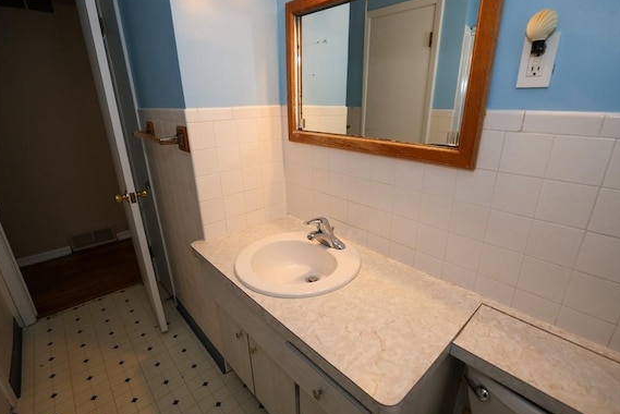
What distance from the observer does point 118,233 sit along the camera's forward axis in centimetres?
301

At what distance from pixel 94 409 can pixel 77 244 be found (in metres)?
1.95

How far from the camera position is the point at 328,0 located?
1016mm

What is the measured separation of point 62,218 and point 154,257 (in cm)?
127

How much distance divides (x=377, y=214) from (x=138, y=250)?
54.8 inches

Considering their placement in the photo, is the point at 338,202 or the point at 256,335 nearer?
the point at 256,335

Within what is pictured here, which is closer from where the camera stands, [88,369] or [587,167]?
[587,167]

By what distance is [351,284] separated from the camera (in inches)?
38.4

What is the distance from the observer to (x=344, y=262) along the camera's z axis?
1.07 metres

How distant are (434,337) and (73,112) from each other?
3208 mm

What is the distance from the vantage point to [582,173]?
0.65 m

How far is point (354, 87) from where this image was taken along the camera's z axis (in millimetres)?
1118

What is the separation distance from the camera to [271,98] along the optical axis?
1.33m

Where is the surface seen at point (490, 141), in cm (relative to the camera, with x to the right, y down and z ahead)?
(49, -18, 76)

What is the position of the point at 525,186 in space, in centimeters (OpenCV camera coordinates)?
(56, -5, 73)

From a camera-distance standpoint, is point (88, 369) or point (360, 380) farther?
point (88, 369)

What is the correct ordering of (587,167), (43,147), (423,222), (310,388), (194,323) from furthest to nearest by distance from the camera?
(43,147)
(194,323)
(423,222)
(310,388)
(587,167)

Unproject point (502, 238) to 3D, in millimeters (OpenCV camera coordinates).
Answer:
(554, 89, 802)

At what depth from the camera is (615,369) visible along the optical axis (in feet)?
2.18

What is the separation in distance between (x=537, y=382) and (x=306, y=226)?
3.21 feet

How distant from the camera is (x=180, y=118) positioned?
1.16m

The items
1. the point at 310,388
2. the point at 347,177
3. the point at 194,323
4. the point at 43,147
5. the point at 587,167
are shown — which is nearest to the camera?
the point at 587,167

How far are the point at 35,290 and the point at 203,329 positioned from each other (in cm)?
159
